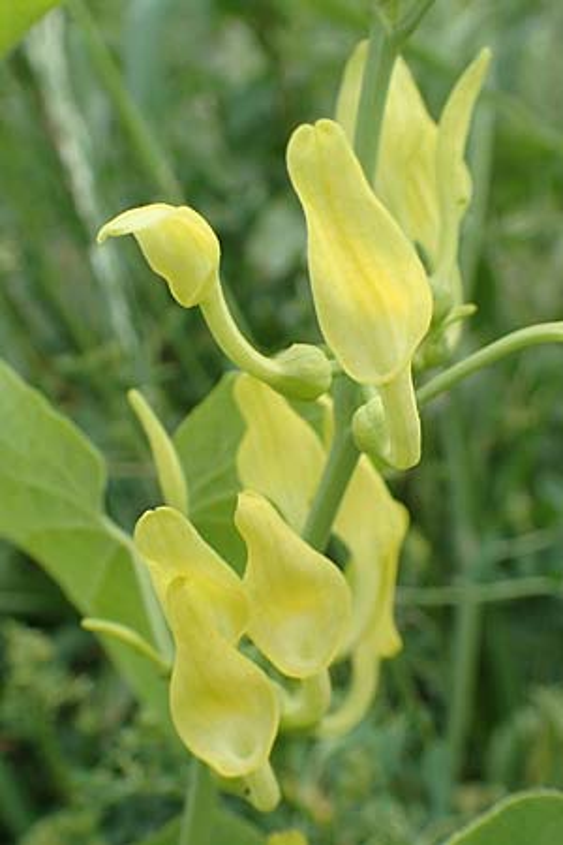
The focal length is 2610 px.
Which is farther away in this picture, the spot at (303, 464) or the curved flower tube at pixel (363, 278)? the spot at (303, 464)
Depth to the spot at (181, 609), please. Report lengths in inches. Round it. 8 inches
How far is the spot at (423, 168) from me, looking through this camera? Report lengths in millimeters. 238 millimeters
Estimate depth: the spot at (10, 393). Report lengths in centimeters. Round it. 24 centimeters
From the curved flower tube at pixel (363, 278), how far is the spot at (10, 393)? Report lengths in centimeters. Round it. 5 centimeters
